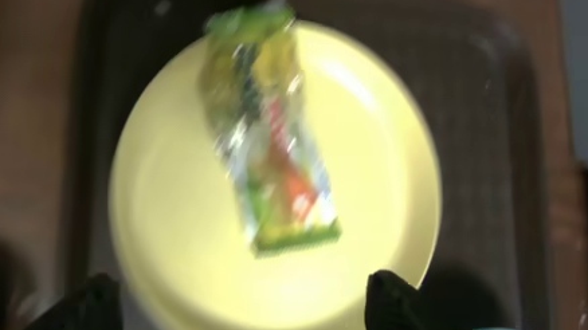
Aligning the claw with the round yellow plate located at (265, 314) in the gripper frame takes 0.6 inches to the right and 4.7 inches down.
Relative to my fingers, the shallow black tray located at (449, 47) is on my right.
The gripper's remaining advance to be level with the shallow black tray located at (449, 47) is 8.9 inches.
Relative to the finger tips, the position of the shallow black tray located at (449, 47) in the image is higher.
